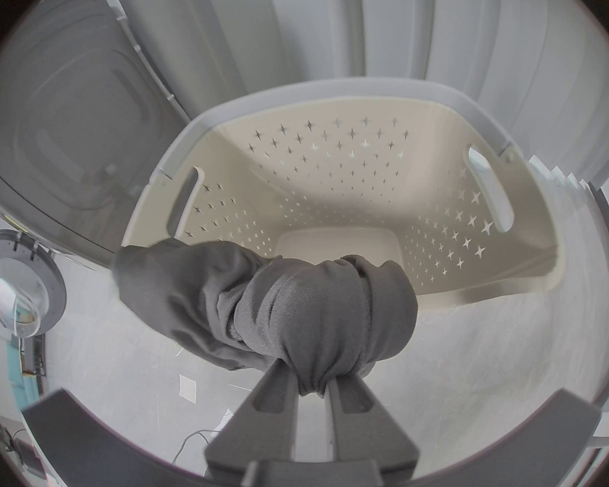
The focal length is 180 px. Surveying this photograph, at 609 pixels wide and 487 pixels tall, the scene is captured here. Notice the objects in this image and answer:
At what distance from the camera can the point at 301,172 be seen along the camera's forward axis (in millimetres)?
326

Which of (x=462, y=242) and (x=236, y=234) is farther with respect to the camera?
(x=236, y=234)

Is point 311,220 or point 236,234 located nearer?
point 236,234

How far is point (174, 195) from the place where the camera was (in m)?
0.201

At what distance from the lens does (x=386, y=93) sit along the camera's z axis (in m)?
0.180

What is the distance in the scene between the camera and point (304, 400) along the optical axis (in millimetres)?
330

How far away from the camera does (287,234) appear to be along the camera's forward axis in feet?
1.691

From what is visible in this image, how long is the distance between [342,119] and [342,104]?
0.023m

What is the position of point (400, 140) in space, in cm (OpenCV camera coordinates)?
(14.6, -15.8, 23.5)

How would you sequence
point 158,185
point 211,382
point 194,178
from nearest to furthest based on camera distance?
1. point 158,185
2. point 194,178
3. point 211,382

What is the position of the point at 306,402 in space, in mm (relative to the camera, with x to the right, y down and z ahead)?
(4, 362, 327)

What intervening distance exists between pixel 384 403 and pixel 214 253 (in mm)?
453

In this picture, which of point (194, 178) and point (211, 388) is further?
point (211, 388)

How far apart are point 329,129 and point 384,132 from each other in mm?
81

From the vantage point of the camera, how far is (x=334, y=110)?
0.701 feet

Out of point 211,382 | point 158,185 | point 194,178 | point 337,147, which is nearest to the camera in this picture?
point 158,185

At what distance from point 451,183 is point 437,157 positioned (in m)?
0.045

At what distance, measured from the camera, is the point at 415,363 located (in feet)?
1.035

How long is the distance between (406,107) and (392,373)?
49.3 cm

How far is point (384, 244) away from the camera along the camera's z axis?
44.5 centimetres

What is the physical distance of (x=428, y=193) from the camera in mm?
268

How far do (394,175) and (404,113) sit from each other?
11.9 centimetres

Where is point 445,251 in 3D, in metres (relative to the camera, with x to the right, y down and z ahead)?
(0.214, 0.012, 0.232)
